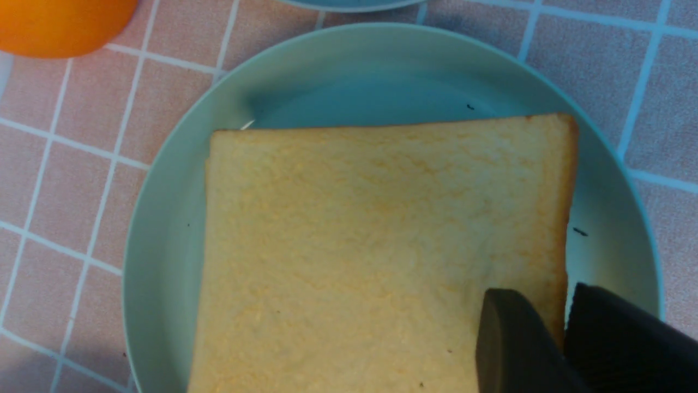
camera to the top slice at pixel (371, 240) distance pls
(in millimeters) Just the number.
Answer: 141
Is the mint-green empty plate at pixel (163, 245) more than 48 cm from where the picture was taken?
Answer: nope
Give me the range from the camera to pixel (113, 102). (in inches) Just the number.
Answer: 10.4
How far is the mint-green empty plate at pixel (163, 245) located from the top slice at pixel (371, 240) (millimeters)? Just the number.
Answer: 128
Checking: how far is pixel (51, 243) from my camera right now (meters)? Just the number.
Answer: 0.264
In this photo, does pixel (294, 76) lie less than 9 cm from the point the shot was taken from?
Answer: nope
